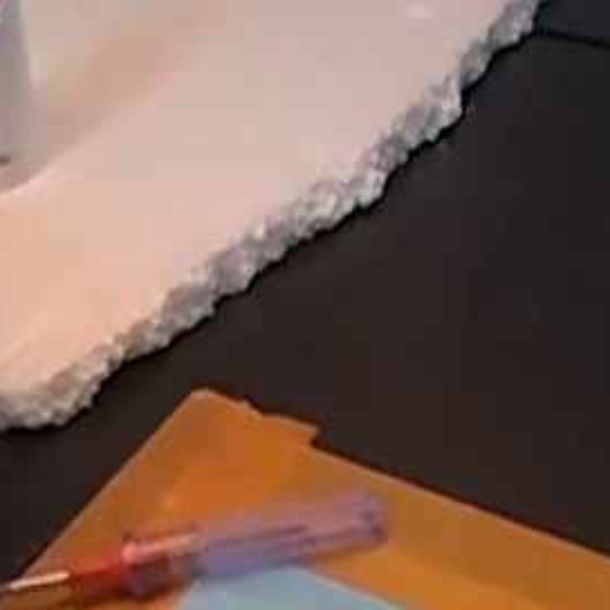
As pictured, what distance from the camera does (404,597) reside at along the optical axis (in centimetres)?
39.3

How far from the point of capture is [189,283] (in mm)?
473

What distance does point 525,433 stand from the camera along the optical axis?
1.546 feet

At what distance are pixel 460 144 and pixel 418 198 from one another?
30mm

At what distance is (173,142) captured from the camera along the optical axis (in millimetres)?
531

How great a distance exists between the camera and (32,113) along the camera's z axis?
1.666ft

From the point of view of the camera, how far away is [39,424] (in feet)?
1.444

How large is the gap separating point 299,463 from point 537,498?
8.5 centimetres

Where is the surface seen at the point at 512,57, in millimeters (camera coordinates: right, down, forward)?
(79, -94, 589)

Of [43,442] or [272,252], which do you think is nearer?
[43,442]

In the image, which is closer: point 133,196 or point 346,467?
point 346,467

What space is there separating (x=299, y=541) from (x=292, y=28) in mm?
252

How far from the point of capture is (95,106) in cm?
54.0

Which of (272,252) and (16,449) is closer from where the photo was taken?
(16,449)

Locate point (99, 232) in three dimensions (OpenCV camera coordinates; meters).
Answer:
(-0.065, -0.023, 0.482)

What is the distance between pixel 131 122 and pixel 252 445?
152mm

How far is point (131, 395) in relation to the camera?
0.464 metres

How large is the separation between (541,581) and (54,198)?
20.2cm

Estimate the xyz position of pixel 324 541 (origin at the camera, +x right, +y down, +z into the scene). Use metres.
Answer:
(0.005, 0.062, 0.401)

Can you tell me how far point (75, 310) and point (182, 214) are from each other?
6.2 centimetres

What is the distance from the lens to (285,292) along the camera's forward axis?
19.92 inches
